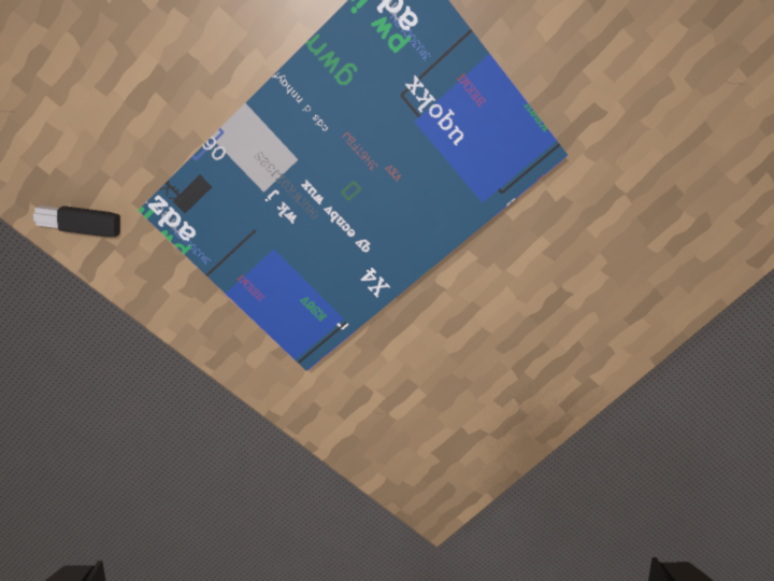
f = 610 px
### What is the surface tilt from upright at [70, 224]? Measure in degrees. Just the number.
89

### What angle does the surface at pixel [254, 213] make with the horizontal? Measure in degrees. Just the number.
0

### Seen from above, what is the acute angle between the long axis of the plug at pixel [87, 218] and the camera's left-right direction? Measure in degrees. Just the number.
8

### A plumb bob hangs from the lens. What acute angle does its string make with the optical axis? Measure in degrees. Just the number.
20

